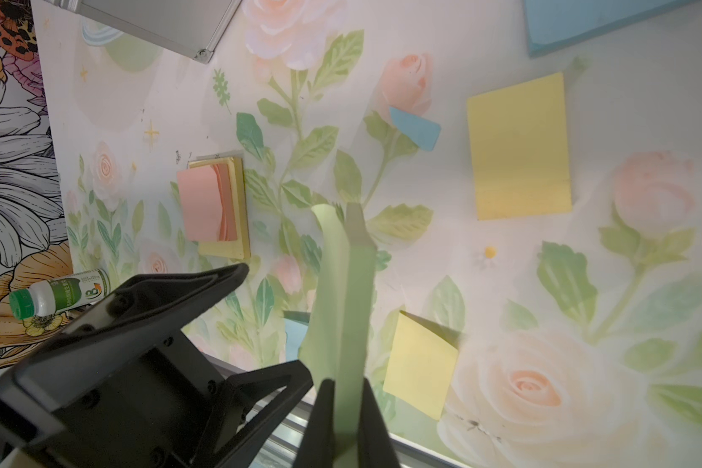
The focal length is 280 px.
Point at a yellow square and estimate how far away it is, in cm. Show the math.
Location: (422, 354)
Edges: (389, 358), (452, 374)
Size in the image = sqrt((452 - 389)^2 + (374 - 358)^2) = 65 px
Physical size ≈ 5.3 cm
Depth = focal length * physical size / size in the image = 280 * 5.3 / 65 = 22.8 cm
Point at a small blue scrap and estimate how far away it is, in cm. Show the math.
Location: (422, 130)
Edges: (393, 122), (437, 139)
Size in the image = sqrt((437 - 393)^2 + (139 - 122)^2) = 47 px
Physical size ≈ 3.7 cm
Depth = focal length * physical size / size in the image = 280 * 3.7 / 47 = 22.0 cm
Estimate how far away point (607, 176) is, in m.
0.170
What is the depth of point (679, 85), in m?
0.152
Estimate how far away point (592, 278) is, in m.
0.180
